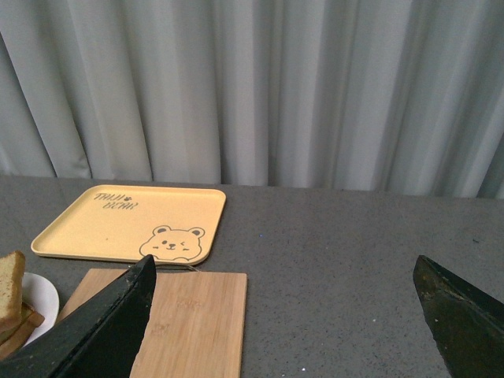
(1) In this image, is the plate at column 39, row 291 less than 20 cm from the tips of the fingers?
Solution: No
